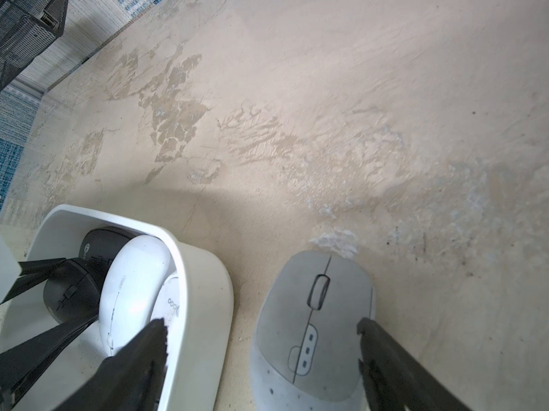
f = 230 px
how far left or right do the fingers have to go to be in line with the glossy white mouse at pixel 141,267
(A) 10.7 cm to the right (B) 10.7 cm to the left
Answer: B
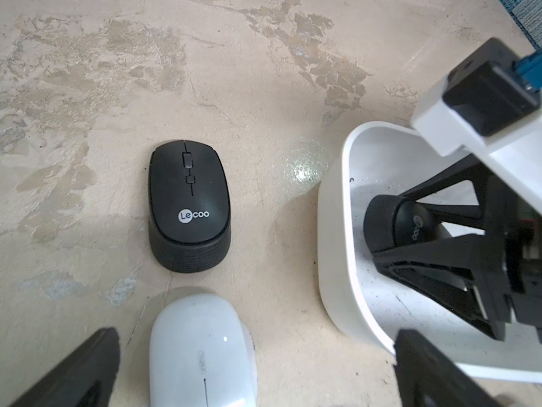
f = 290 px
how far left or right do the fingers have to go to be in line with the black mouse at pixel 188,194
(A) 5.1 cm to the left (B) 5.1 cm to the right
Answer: A
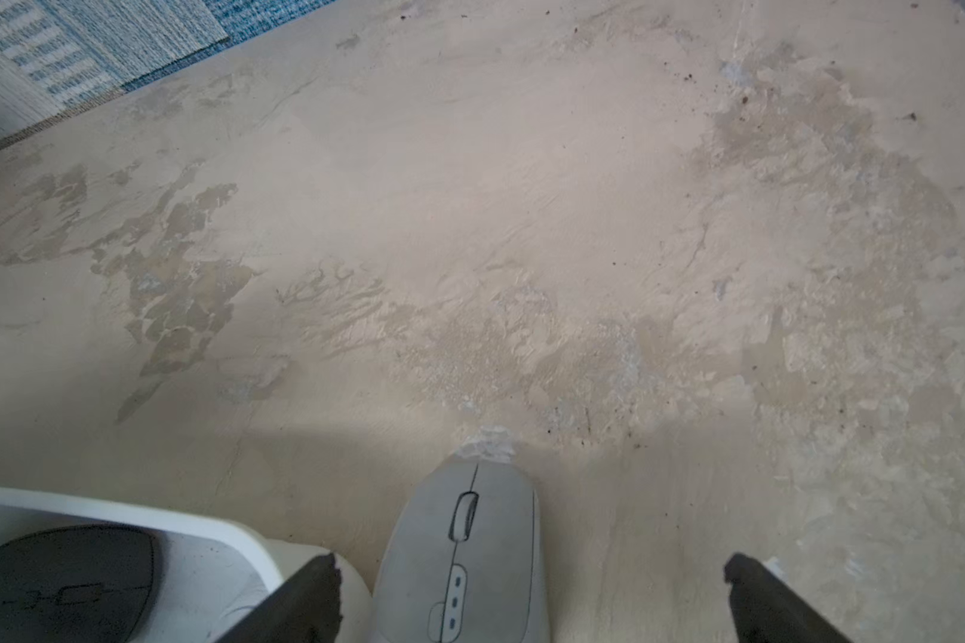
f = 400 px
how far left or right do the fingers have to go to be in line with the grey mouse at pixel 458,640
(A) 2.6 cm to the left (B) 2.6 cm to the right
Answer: A
